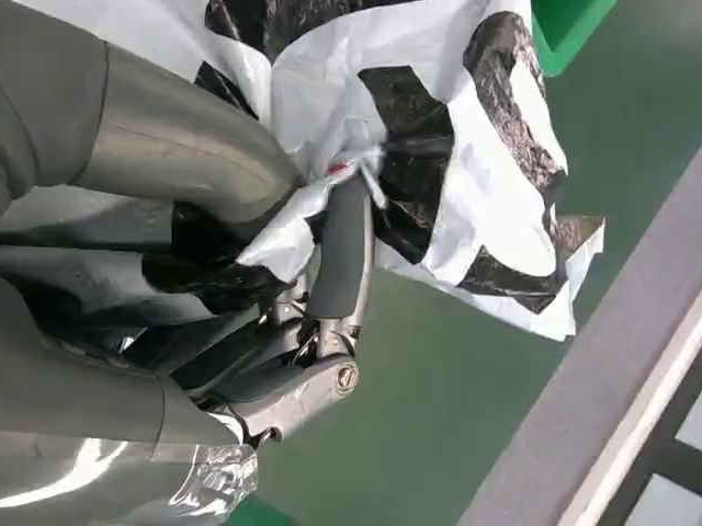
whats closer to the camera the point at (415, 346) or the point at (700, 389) the point at (415, 346)
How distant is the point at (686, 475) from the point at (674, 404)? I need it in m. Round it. approximately 0.3 m
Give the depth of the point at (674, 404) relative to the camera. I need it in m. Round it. approximately 2.4 m
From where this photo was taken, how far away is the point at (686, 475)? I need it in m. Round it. approximately 2.2 m
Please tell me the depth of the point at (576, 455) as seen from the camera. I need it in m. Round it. approximately 2.3 m
